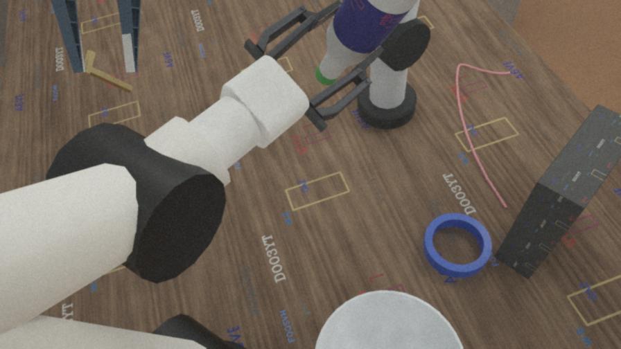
Operator: I'd like to know which is nearer the camera: the point at (487, 205) or the box at pixel (563, 192).
Robot: The box at pixel (563, 192), I think.
Operator: Is the point at (561, 173) at less than 300 millimeters from the camera?
Robot: nope
Operator: need distance the point at (561, 173) to the bottle at pixel (358, 33)
(Unit: millimetres)
Robot: Close to 292 millimeters.
